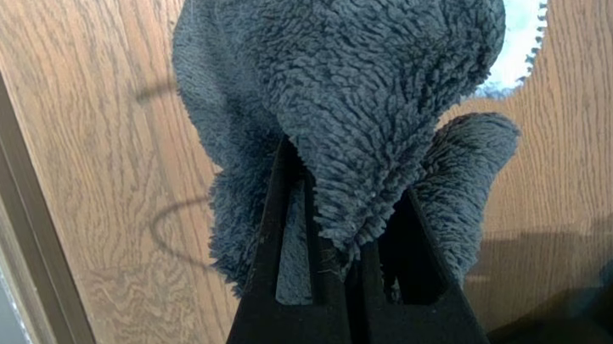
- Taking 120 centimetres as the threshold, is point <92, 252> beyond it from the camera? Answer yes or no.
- No
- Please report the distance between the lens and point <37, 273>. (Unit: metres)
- Maybe 0.499 metres.
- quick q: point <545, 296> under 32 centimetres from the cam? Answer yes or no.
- No
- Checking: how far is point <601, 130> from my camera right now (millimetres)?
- Maybe 502 millimetres.
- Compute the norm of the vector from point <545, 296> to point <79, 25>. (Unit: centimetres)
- I get 51.7 centimetres.
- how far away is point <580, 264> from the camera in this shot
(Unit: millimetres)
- 563 millimetres or so.
